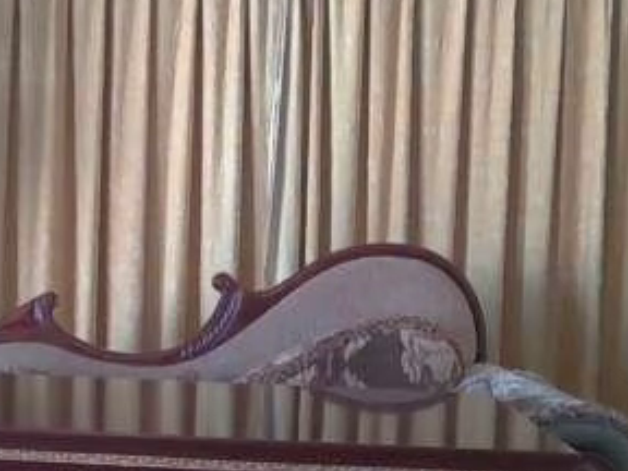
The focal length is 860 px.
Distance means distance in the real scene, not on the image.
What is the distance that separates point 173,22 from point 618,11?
1.638 metres

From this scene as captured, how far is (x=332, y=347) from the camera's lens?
2.422 meters

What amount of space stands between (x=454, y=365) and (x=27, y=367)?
4.160 feet

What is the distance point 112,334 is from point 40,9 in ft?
4.135

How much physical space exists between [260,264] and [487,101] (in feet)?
3.371

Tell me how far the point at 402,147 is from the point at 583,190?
2.242ft

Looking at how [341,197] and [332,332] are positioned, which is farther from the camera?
[341,197]

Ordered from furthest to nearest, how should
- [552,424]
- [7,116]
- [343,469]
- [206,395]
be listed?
[7,116] > [552,424] > [206,395] > [343,469]

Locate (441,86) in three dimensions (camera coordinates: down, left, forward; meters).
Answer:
(-0.547, -0.460, 3.296)

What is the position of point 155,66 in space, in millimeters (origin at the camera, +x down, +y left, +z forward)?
(-634, 598, 3219)

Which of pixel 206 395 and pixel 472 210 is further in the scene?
pixel 472 210

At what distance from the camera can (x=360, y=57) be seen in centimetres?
328.8

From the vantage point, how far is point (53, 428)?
1.060m

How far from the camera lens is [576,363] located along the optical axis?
326.5 centimetres

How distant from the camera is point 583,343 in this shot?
326.2cm

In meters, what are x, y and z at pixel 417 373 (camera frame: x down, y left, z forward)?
(0.381, -0.278, 2.364)

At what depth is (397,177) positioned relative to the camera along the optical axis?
3263 mm

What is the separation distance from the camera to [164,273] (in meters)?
3.192

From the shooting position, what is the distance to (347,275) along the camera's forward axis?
8.778 ft

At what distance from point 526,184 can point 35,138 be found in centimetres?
183.9

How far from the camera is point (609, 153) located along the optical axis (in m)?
3.333

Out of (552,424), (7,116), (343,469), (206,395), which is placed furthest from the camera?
(7,116)
